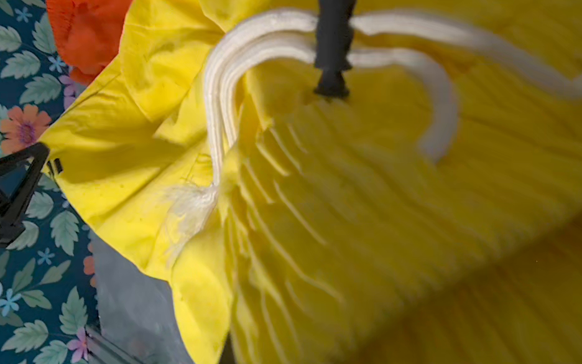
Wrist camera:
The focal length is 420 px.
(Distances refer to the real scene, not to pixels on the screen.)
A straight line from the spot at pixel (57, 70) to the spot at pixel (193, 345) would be 74.4 cm long.
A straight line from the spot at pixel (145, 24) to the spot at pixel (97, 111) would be 10.8 cm long.
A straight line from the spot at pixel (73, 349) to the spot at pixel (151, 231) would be 58.9 cm long.
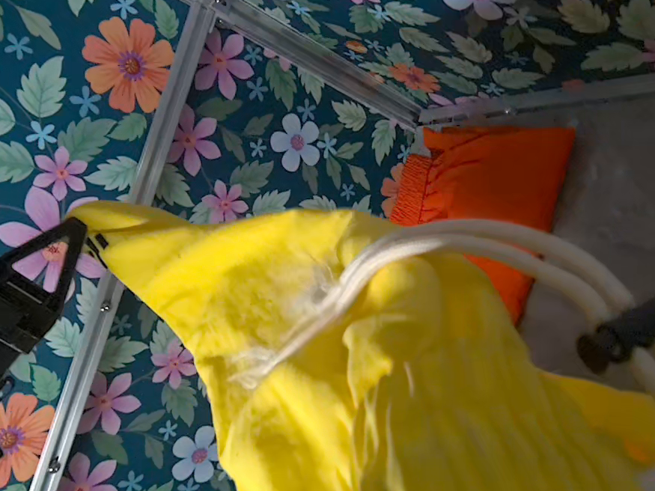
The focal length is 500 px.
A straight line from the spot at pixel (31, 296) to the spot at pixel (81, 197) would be 33.0 cm long.
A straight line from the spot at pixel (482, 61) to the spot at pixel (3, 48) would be 61.0 cm long.
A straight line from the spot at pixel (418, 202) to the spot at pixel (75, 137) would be 48.2 cm long.
